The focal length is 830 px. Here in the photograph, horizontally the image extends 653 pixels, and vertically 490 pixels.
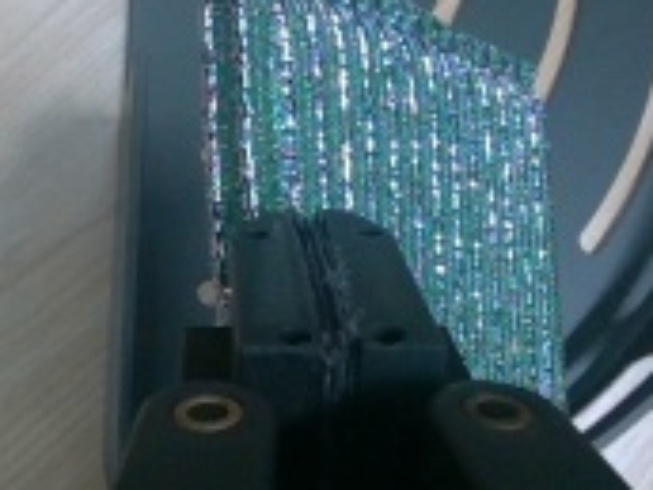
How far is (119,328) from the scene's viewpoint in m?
0.213

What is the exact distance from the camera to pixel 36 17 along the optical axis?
0.750ft

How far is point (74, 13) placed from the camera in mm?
232

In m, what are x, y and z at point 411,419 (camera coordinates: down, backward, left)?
(0.018, -0.084, -0.008)

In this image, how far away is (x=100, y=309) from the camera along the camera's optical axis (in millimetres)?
217

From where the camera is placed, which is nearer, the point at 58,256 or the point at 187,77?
the point at 58,256

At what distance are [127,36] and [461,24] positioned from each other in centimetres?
10.8

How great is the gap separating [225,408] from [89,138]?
16.8 centimetres

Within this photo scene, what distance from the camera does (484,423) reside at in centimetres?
7.4

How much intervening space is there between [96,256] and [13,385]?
41 millimetres

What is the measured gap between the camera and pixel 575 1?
0.291 metres

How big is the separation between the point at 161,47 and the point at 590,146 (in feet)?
0.466

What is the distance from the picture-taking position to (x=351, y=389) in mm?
83

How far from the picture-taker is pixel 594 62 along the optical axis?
28.8 centimetres

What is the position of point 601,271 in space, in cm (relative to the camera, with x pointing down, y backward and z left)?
(0.8, -27.0, -8.5)

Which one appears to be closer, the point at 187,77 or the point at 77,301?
the point at 77,301

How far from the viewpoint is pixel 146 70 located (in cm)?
23.4

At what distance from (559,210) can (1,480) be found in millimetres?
184

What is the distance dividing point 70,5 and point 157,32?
2.6 cm

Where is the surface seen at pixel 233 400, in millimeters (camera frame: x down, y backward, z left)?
(14, -75, 9)
